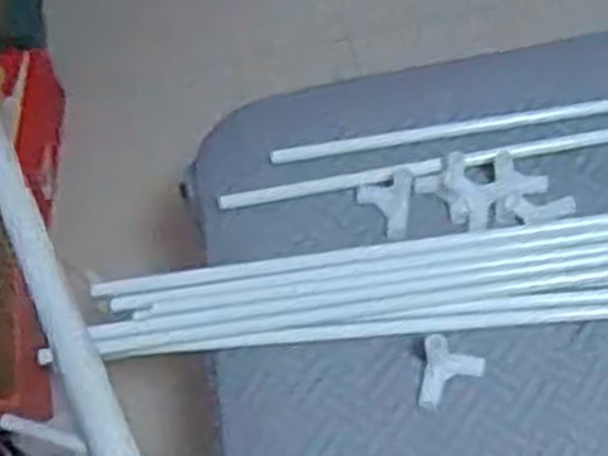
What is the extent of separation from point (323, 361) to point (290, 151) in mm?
236

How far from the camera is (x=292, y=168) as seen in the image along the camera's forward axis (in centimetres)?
102.8

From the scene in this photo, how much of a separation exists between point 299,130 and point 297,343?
0.25 metres

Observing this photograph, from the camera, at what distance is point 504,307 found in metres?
0.92

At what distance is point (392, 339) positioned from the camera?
0.92 meters

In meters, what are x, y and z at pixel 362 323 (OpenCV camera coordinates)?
(0.057, 0.092, 0.935)

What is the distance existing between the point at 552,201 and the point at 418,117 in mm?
172

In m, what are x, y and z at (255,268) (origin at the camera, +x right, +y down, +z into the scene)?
(-0.046, 0.040, 0.966)

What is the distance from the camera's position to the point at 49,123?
173.4 cm

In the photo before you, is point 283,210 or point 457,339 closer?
point 457,339

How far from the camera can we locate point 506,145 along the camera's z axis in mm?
993

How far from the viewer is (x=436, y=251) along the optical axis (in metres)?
0.94

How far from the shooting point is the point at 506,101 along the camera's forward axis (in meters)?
1.02

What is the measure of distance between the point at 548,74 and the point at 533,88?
26 mm

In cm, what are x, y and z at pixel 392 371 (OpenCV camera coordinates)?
(8.3, 13.5, 90.6)

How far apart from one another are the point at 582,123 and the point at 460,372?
311mm

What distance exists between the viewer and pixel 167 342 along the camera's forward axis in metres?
0.95

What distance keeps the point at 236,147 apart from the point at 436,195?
23.2 centimetres

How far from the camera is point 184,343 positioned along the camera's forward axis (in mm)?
955
